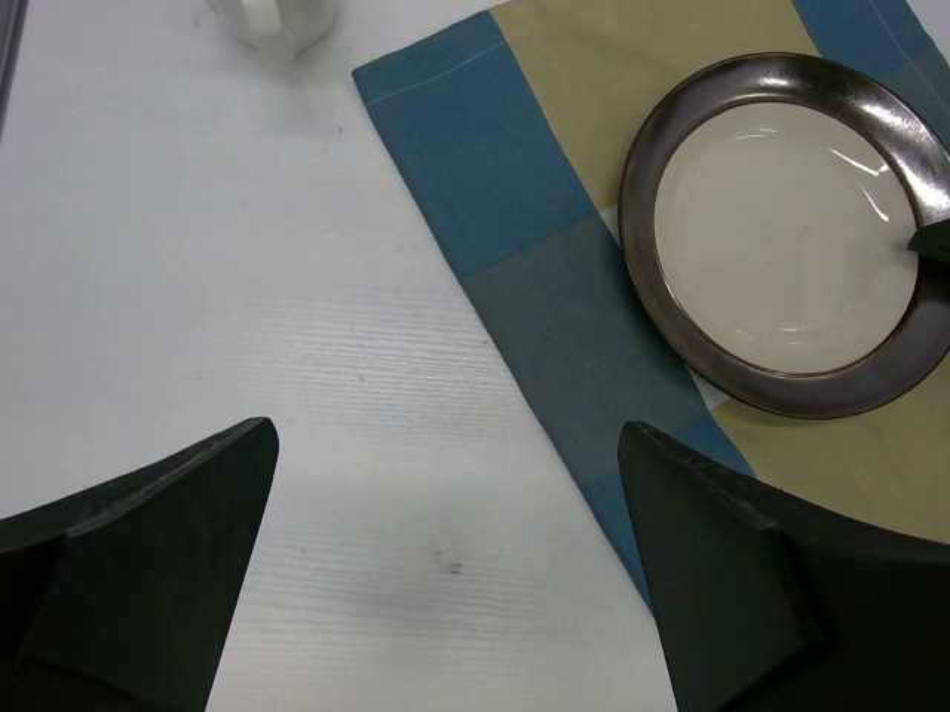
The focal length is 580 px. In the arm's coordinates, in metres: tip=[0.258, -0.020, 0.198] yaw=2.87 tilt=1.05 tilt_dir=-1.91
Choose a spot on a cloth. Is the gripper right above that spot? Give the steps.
Cloth: at (509, 117)
Where the gripper would land: (426, 448)
Offset right in the picture ≈ 0.048 m
Offset up in the picture ≈ 0.202 m
Picture right, in the arm's axes = (cos(yaw), sin(yaw)) = (cos(2.87), sin(2.87)) = (-0.963, 0.268)
Picture up, in the arm's axes = (-sin(yaw), cos(yaw)) = (-0.268, -0.963)
Move = offset right × picture right + offset up × picture up = 0.048 × (-0.963, 0.268) + 0.202 × (-0.268, -0.963) = (-0.100, -0.182) m
Goal = tip + move = (0.258, -0.020) + (-0.100, -0.182) = (0.158, -0.202) m
Length of the move = √((-0.100)² + (-0.182)²) = 0.208 m
Lined up (within 0.02 m)? 0.208 ≥ 0.02, so no
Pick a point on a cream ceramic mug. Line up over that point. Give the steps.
Cream ceramic mug: at (282, 28)
Where the gripper would land: (426, 448)
Offset right in the picture ≈ -0.085 m
Offset up in the picture ≈ 0.231 m
Picture right, in the arm's axes = (cos(yaw), sin(yaw)) = (cos(2.87), sin(2.87)) = (-0.963, 0.268)
Picture up, in the arm's axes = (-sin(yaw), cos(yaw)) = (-0.268, -0.963)
Move = offset right × picture right + offset up × picture up = -0.085 × (-0.963, 0.268) + 0.231 × (-0.268, -0.963) = (0.020, -0.245) m
Goal = tip + move = (0.258, -0.020) + (0.020, -0.245) = (0.278, -0.265) m
Length of the move = √(0.020² + (-0.245)²) = 0.246 m
Lined up before the move (within 0.02 m)? 0.246 ≥ 0.02, so no
